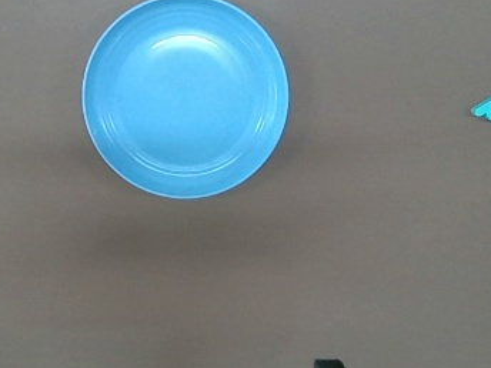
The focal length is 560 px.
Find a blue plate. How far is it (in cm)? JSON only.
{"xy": [184, 92], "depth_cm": 54.8}
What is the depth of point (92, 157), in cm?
56.8
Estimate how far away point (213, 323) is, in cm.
61.5
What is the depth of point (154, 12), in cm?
52.0
